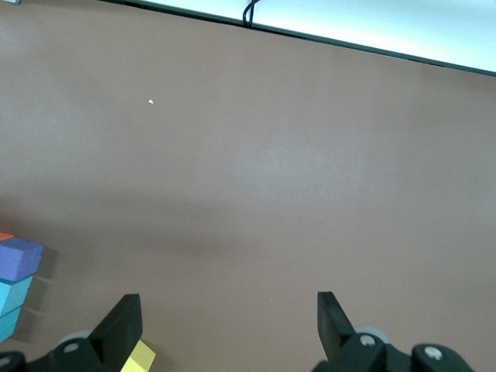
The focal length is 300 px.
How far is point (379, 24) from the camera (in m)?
0.612
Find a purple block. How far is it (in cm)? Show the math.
Location: (19, 253)
Opposite edges: (21, 239), (21, 278)
Span in pixels = 278 − 239 = 39 px
True span ≈ 7.8 cm
Distance = focal length × true span ÷ span in pixels = 300 × 7.8 ÷ 39 = 60.0 cm
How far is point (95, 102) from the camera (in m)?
0.607
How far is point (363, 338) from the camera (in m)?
0.105
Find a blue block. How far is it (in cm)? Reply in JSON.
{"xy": [12, 291], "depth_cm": 55.8}
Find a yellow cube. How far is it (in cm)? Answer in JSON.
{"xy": [140, 360], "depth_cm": 57.1}
